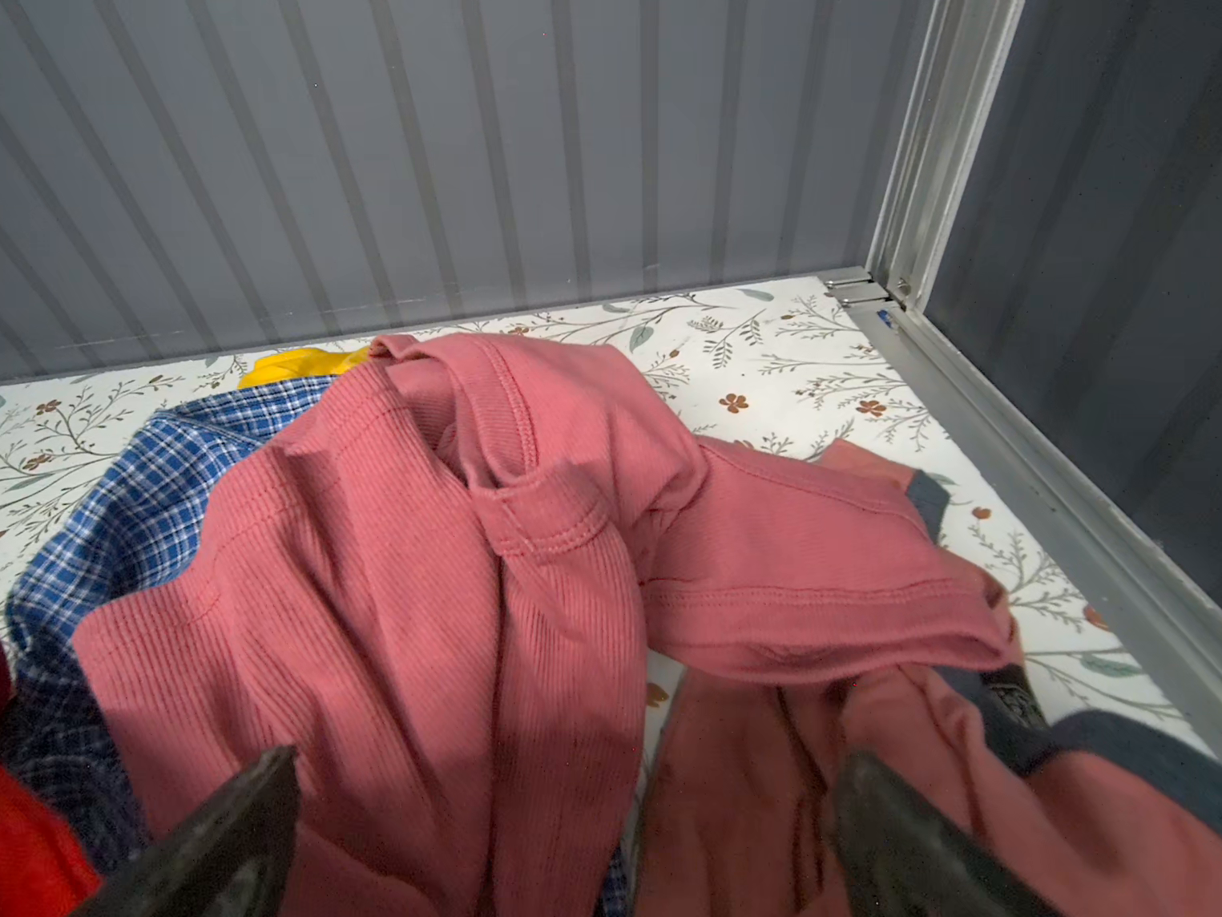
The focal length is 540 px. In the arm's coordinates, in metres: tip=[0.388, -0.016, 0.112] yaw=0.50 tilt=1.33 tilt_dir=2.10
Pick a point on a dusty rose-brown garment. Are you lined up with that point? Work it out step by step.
Dusty rose-brown garment: pixel (748, 802)
Going straight down, the gripper lands at: (587, 902)
Error right in the picture: about 0.050 m
Error up in the picture: about 0.025 m
Picture right, in the arm's axes = (cos(yaw), sin(yaw)) = (cos(0.50), sin(0.50)) = (0.878, 0.479)
Picture up, in the arm's axes = (-sin(yaw), cos(yaw)) = (-0.479, 0.878)
Move = error right * picture right + error up * picture up = 0.050 * (0.878, 0.479) + 0.025 * (-0.479, 0.878) = (0.032, 0.046) m
New position = tip + move = (0.388, -0.016) + (0.032, 0.046) = (0.420, 0.030) m
Distance to move = sqrt(0.032^2 + 0.046^2) = 0.056 m
Lined up (within 0.02 m)? 0.056 >= 0.02, so no
